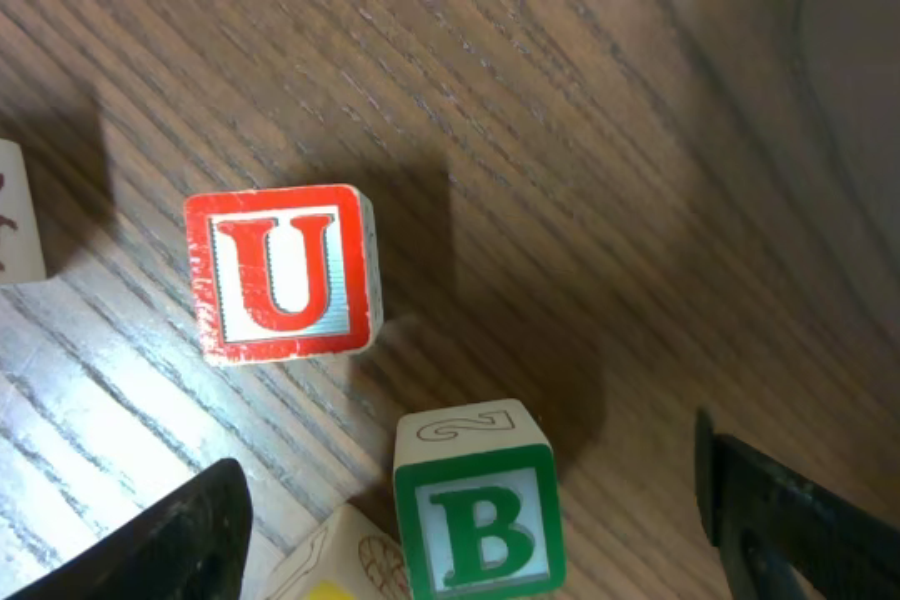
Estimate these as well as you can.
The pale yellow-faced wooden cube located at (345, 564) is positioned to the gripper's left.
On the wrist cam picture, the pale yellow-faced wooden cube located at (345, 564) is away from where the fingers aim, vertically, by 2.2 cm down.
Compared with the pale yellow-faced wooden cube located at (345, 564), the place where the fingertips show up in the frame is higher.
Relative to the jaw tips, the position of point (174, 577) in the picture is lower.
